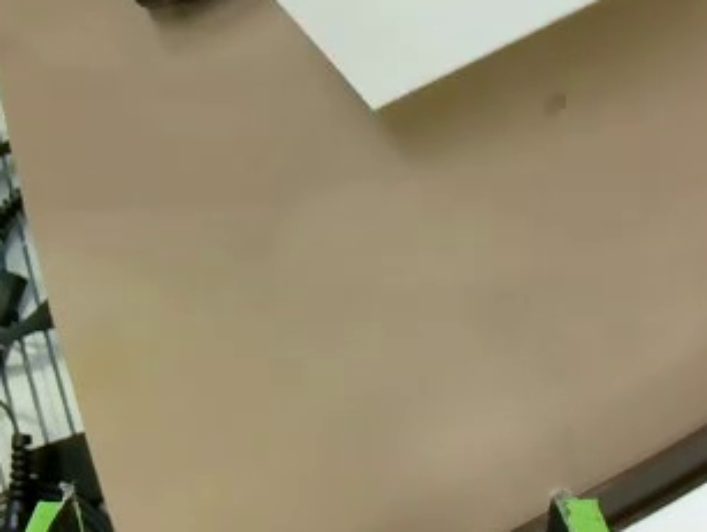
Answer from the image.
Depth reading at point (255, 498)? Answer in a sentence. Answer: The camera is separated from point (255, 498) by 46.1 centimetres.
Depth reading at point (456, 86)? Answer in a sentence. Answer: The camera is separated from point (456, 86) by 50.3 centimetres.
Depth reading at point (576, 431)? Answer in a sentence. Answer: The camera is separated from point (576, 431) by 41.4 centimetres.
